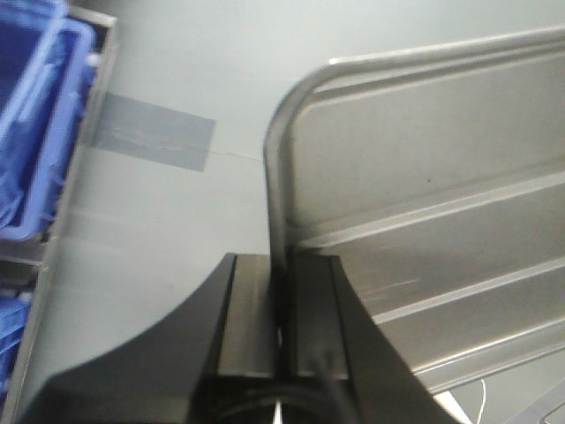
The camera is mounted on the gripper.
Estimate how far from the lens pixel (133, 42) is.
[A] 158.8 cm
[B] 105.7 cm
B

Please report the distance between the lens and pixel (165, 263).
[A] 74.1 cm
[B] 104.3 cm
B

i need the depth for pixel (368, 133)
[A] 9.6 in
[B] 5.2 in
B

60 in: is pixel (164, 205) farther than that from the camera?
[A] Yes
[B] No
B

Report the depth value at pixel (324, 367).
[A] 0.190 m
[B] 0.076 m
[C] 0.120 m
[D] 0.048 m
B

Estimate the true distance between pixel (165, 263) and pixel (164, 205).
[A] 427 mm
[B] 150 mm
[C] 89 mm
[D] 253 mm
B

